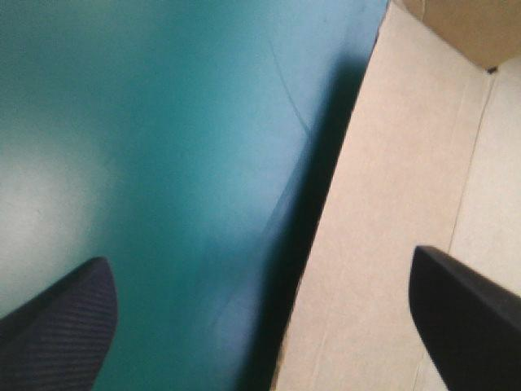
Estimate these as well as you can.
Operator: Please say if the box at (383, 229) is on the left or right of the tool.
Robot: right
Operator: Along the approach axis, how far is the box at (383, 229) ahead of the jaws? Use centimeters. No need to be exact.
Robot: 12
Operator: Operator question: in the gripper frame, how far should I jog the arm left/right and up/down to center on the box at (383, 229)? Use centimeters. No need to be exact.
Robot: 8 right, then 5 down
